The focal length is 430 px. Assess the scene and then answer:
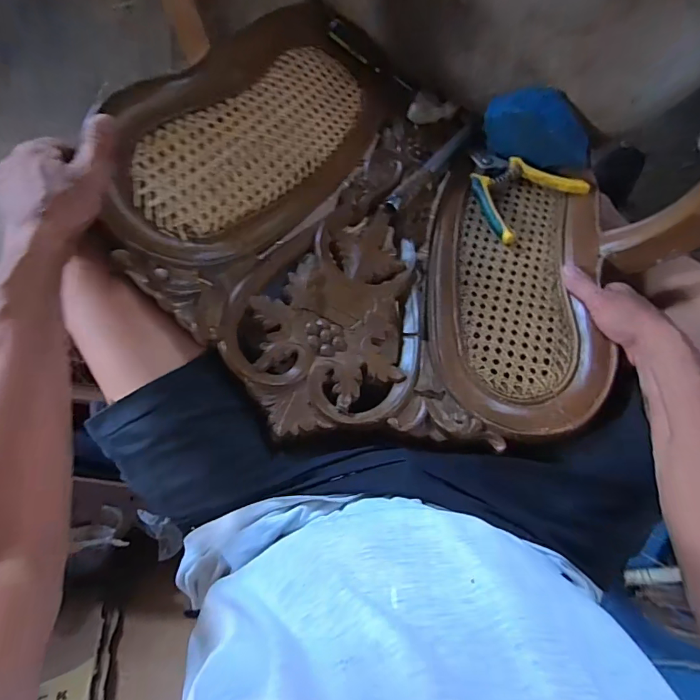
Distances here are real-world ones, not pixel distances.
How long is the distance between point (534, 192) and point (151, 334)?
0.512 m

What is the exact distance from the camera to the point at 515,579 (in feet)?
0.962

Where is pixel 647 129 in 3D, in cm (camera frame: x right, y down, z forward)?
(61.3, -45.5, 87.0)

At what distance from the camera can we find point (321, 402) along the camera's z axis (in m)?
0.457

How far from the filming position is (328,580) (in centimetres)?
30.7

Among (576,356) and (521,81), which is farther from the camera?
(521,81)

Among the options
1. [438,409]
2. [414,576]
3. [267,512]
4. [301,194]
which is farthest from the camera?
[301,194]

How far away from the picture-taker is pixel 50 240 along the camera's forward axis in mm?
345

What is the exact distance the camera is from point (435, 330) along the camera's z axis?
500 millimetres

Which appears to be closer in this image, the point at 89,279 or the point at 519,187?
the point at 89,279

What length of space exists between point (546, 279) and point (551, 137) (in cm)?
19.6

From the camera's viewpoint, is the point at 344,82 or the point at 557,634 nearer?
the point at 557,634

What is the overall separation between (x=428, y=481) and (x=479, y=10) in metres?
0.550

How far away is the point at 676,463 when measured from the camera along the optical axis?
0.365 m

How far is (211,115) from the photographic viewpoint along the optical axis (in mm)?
474

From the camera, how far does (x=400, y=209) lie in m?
0.550

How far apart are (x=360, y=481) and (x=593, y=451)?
0.804 ft

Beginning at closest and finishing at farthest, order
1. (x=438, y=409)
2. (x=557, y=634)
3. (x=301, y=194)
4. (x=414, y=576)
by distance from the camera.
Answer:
(x=557, y=634), (x=414, y=576), (x=438, y=409), (x=301, y=194)

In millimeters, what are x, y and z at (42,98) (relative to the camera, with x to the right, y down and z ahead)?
(-650, -533, 911)

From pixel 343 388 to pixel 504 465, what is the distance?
0.181 metres

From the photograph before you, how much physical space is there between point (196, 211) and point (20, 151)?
0.481 feet

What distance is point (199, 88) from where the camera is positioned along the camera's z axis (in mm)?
470

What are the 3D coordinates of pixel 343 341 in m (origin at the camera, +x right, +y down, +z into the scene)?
(-0.007, -0.010, 0.478)
